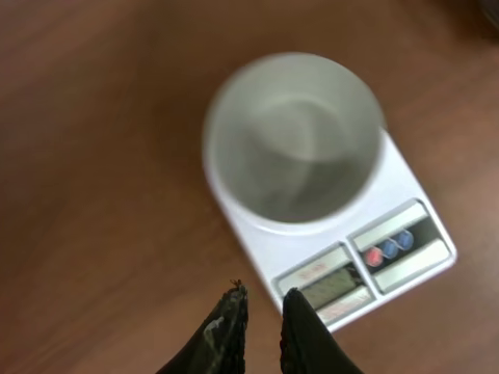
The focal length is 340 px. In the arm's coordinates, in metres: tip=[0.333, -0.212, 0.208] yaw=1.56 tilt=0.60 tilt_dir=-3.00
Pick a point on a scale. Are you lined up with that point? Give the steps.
Scale: pixel (357, 256)
Where the gripper would land if it went straight down: (293, 258)
Offset right in the image ≈ 0.053 m
Offset up in the image ≈ 0.003 m
Image right, in the arm's axes = (cos(yaw), sin(yaw)) = (cos(1.56), sin(1.56)) = (0.011, 1.000)
Image up, in the arm's axes = (-sin(yaw), cos(yaw)) = (-1.000, 0.011)
Move = offset right × image right + offset up × image up = 0.053 × (0.011, 1.000) + 0.003 × (-1.000, 0.011) = (-0.002, 0.053) m
New position = tip + move = (0.333, -0.212) + (-0.002, 0.053) = (0.331, -0.159) m
Distance to move = √((-0.002)² + 0.053²) = 0.053 m
Lined up (within 0.02 m)? 0.053 ≥ 0.02, so no
